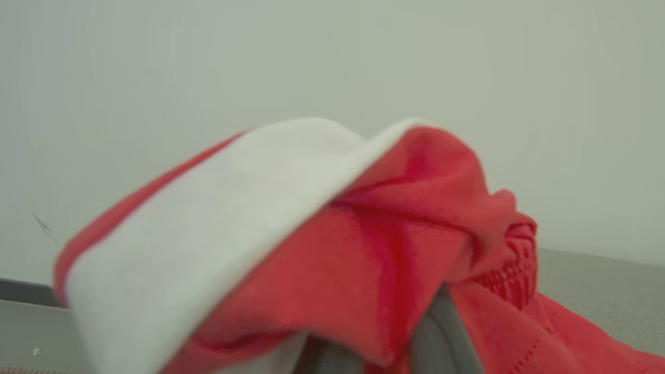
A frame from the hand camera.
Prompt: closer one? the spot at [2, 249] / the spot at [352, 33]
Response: The spot at [352, 33]

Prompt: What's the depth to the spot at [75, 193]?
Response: ~670 mm

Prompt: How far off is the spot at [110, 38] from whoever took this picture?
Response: ~566 mm

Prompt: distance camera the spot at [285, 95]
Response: ~584 mm

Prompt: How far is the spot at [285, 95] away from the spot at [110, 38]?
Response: ~240 mm

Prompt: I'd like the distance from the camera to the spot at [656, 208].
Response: ~620 mm

